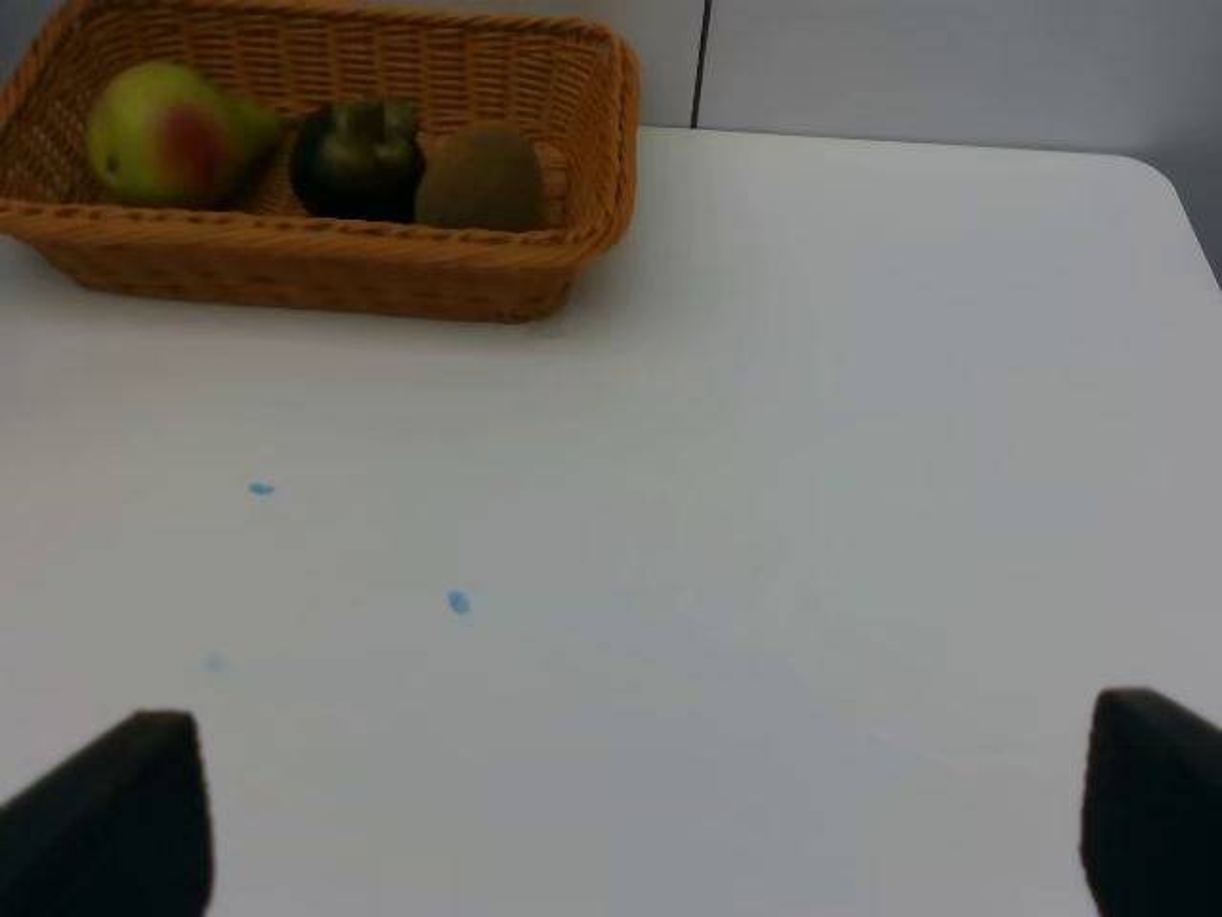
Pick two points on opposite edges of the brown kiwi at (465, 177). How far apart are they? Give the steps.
Real size ≈ 5.7 cm
Endpoints: (424, 177), (541, 177)
Size in pixels = 541 - 424 = 117 px
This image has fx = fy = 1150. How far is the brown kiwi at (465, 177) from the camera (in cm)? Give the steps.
Depth = focal length · real size / size in pixels = 1150 · 5.7 / 117 = 56.0 cm
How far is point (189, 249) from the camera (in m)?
0.512
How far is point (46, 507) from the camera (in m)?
0.497
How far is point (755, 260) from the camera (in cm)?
64.0
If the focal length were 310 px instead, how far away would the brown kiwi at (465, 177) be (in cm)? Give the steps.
Depth = focal length · real size / size in pixels = 310 · 5.7 / 117 = 15.1 cm
